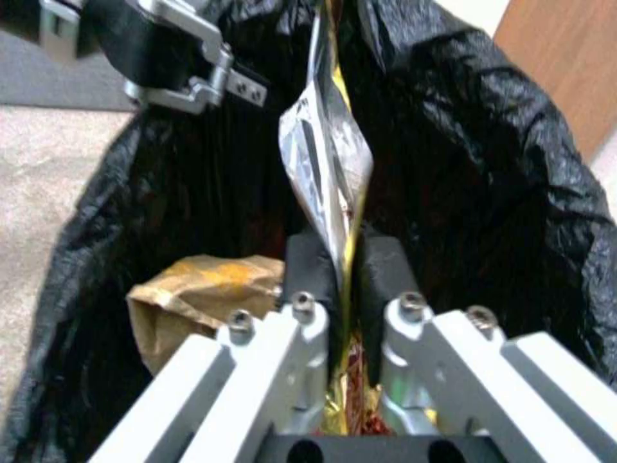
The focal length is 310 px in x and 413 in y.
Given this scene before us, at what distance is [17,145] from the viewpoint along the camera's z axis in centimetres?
55.1

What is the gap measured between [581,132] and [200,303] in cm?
59.9

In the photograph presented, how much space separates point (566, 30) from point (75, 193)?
0.722m

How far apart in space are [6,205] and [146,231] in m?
0.447

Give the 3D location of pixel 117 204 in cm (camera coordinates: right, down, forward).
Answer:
(-11.4, -1.3, 18.5)

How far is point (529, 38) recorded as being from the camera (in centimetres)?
35.0

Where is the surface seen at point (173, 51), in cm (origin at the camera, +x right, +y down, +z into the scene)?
(-7.9, -7.9, 18.0)

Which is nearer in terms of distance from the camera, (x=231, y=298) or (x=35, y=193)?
(x=231, y=298)

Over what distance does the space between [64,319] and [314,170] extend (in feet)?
0.463

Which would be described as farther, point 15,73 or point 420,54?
point 15,73

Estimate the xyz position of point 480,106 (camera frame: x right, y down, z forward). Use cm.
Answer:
(9.4, -5.2, 17.2)

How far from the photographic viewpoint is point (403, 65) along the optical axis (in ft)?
0.631

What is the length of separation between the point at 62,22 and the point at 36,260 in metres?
0.394

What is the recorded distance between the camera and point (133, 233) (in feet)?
0.647

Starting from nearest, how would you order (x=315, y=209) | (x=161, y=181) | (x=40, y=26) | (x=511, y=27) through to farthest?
(x=315, y=209), (x=40, y=26), (x=161, y=181), (x=511, y=27)

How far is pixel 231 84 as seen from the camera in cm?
21.4

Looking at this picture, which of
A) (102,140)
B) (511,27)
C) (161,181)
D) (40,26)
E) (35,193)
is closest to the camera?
(40,26)

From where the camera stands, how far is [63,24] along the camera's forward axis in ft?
0.523

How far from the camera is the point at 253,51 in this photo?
8.71 inches

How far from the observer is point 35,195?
0.498 metres

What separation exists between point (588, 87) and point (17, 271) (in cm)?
80.6

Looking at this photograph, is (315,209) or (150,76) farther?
(150,76)

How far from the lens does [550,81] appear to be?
400mm
